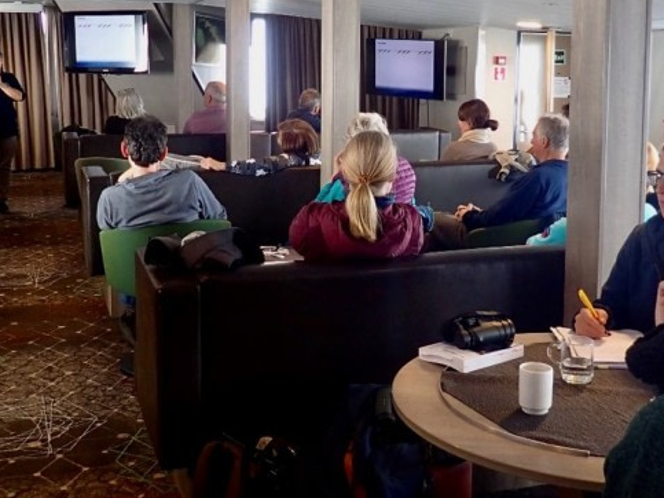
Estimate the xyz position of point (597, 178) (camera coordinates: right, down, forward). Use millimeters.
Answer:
(924, -247, 3261)

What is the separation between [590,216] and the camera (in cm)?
331

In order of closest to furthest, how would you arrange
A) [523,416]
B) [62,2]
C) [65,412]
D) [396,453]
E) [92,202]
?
[523,416], [396,453], [65,412], [92,202], [62,2]

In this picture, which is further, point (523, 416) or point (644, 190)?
point (644, 190)

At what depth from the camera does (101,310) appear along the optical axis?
592cm

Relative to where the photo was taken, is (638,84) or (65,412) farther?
(65,412)

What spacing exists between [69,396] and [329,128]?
8.17 feet

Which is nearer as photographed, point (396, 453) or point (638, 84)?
point (396, 453)

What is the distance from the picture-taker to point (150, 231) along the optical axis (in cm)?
449

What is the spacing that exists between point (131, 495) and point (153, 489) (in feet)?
0.29

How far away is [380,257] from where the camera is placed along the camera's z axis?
10.9 ft

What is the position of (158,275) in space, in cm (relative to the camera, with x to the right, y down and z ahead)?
(-59, 9, 318)

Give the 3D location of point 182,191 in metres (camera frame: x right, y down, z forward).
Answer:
(-0.74, -0.28, 4.67)

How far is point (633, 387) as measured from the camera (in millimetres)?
2258

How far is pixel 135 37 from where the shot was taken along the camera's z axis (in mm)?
10538

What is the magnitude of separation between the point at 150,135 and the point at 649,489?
156 inches

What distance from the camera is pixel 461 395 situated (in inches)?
87.3

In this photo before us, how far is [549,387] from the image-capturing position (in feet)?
6.92

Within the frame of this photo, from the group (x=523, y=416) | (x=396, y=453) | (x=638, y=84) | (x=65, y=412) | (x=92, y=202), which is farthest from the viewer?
(x=92, y=202)

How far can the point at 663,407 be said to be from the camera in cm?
124

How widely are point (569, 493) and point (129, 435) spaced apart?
1.81 m

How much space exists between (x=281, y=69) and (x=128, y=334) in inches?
354

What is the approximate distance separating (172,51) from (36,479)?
871 centimetres
